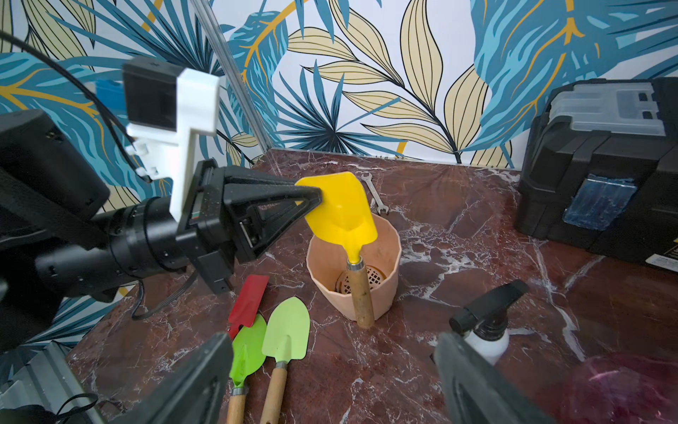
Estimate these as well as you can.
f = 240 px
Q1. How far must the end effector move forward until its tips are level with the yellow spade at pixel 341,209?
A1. 5.6 inches

